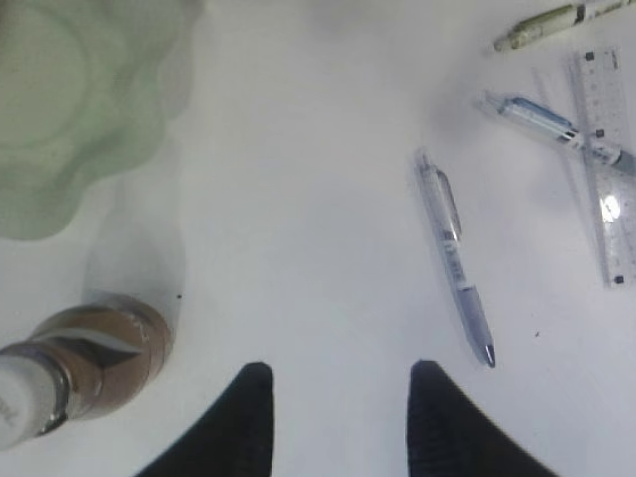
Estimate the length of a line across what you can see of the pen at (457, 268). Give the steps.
True size ≈ 14.0 cm
Endpoints: (424, 151), (483, 357)
Apparent size = √((483 − 424)² + (357 − 151)²) = 214 px
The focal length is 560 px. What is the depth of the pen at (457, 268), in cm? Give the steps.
Depth = focal length × true size / apparent size = 560 × 14.0 / 214 = 36.6 cm
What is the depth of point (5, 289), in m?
0.34
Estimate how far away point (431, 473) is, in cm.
9.9
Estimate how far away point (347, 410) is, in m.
0.36
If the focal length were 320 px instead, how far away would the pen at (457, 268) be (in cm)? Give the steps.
Depth = focal length × true size / apparent size = 320 × 14.0 / 214 = 20.9 cm
